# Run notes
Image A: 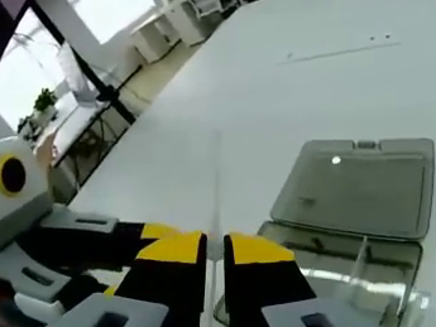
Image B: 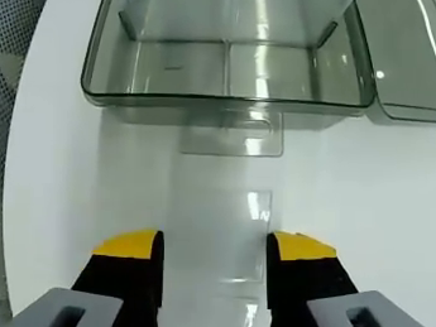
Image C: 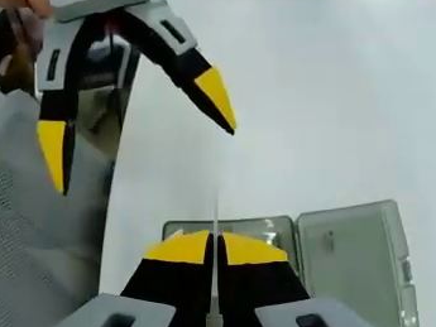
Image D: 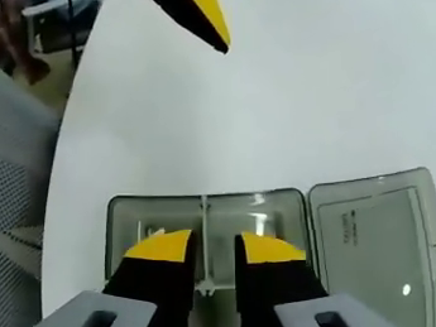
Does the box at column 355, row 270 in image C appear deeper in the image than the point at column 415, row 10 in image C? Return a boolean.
False
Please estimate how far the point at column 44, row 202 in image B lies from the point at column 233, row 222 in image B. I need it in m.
0.102 meters.
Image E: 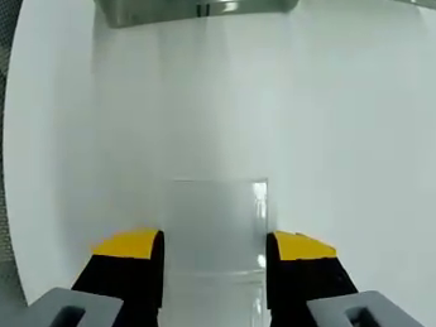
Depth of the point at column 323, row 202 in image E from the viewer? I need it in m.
0.130 meters.
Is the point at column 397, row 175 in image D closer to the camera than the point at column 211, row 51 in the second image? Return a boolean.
False
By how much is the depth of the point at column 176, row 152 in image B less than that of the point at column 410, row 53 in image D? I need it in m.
0.123 meters.
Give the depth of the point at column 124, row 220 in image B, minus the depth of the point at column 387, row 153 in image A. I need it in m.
-0.122 meters.
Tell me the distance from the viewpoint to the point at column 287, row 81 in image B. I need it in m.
0.135 meters.
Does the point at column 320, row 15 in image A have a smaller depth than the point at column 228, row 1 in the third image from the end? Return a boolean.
False
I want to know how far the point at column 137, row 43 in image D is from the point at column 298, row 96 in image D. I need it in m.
0.179 meters.
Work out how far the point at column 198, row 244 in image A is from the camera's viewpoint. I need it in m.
0.106 meters.
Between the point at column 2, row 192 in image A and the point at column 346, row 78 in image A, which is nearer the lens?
The point at column 2, row 192 in image A.
